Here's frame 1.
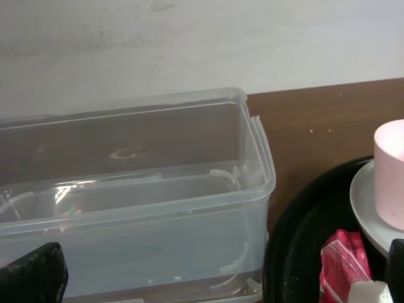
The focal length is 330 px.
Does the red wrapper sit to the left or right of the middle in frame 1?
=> right
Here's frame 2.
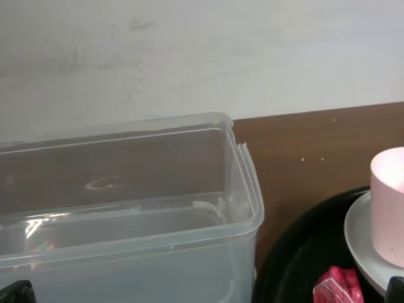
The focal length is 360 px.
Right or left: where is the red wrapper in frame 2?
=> right
